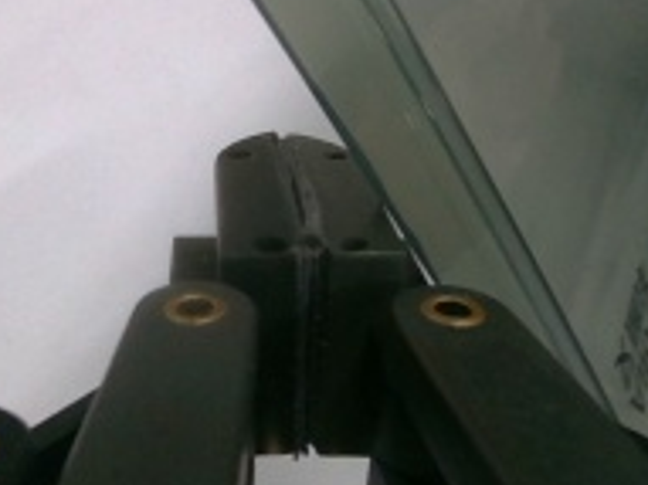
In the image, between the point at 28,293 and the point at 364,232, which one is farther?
the point at 28,293

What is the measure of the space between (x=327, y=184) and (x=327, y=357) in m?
0.028

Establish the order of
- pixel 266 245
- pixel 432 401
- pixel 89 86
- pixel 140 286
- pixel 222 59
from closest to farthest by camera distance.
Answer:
pixel 432 401 < pixel 266 245 < pixel 140 286 < pixel 89 86 < pixel 222 59

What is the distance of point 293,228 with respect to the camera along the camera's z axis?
9.5 cm

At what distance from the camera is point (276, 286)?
90mm

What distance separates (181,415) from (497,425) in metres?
0.027

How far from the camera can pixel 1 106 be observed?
156mm

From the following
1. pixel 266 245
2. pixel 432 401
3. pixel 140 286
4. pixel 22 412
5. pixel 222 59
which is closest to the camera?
pixel 432 401

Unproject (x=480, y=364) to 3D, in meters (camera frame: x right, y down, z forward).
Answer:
(0.015, 0.012, 0.073)

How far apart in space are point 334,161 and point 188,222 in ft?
0.169

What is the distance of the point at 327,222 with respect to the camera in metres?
0.097

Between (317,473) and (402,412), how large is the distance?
0.067 metres

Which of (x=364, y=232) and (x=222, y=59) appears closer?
(x=364, y=232)

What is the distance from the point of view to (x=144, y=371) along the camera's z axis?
0.069 meters

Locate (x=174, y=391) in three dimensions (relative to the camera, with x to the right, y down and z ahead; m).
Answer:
(-0.014, 0.014, 0.066)

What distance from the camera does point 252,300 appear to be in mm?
90

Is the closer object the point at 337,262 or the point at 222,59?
the point at 337,262

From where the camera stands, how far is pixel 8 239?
0.464 feet

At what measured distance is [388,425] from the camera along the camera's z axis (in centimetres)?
8.7

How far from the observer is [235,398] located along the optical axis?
0.066 m

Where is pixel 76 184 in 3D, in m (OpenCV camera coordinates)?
(-0.053, -0.012, 0.154)

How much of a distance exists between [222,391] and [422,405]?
20mm

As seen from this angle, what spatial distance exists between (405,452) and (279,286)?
0.95 inches
